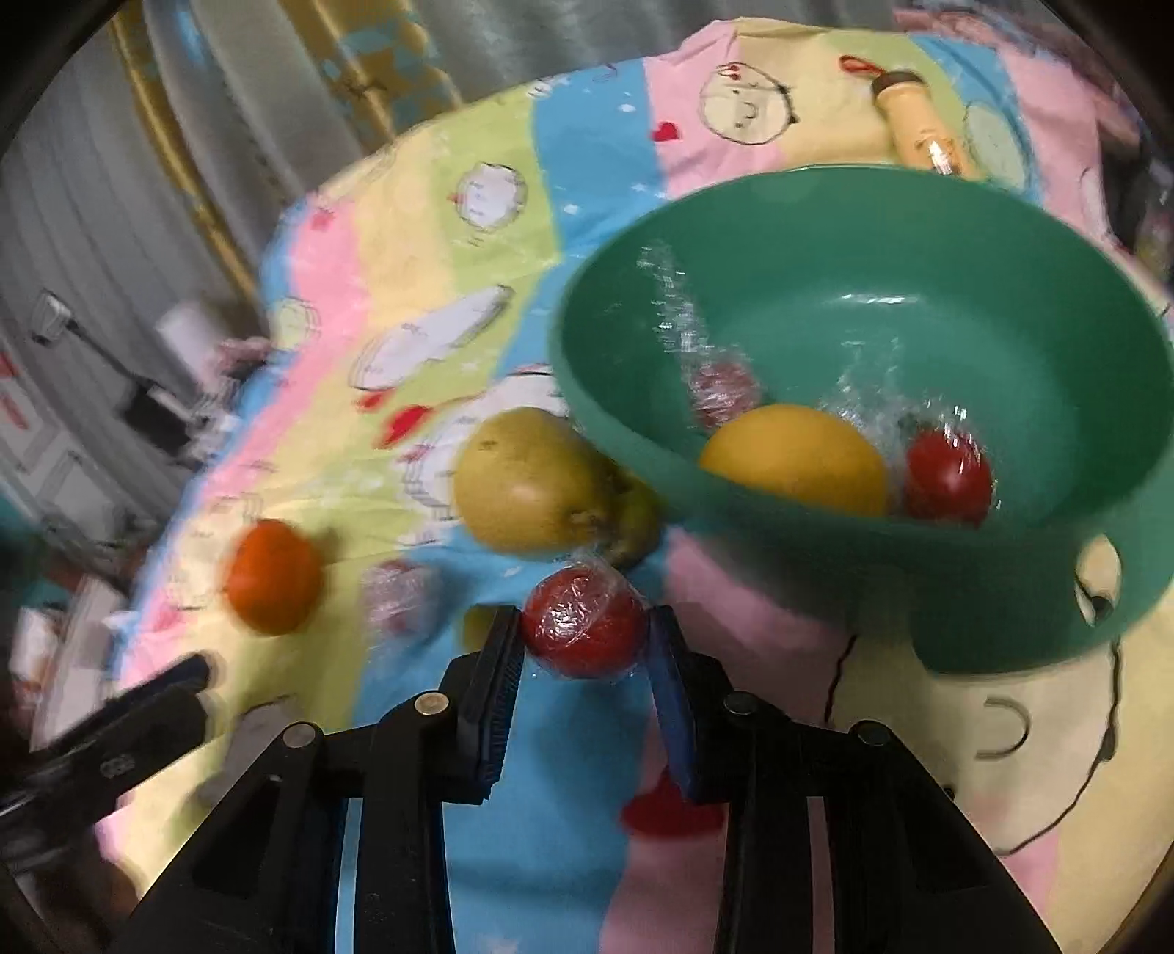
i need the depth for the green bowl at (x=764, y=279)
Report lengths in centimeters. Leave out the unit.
18.7
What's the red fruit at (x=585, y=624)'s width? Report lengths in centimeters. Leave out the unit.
3.2
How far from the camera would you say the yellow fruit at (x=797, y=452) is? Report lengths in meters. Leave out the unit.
0.099
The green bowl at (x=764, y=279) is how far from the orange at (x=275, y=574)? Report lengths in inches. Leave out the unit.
11.0
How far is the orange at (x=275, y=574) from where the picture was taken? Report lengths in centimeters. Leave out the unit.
18.6
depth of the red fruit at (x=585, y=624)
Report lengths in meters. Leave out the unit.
0.110
